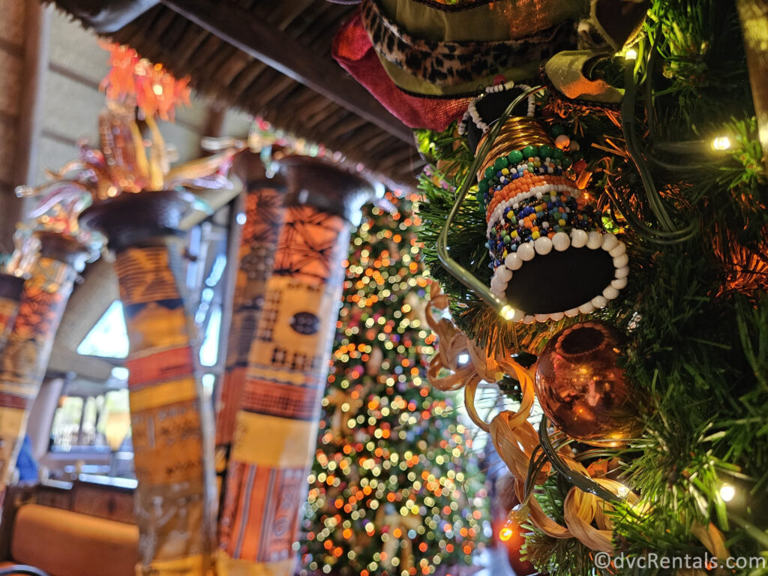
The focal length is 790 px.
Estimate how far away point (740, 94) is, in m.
0.55
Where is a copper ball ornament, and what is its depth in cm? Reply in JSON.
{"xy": [587, 385], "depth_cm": 54.3}
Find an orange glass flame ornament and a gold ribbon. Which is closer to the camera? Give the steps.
Orange glass flame ornament: pixel (144, 83), depth ≈ 226.6 cm
Gold ribbon: pixel (526, 441), depth ≈ 65.2 cm
Depths: 65.2 < 226.6
Closer: gold ribbon
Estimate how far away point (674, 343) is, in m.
0.53
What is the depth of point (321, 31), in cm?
106.3
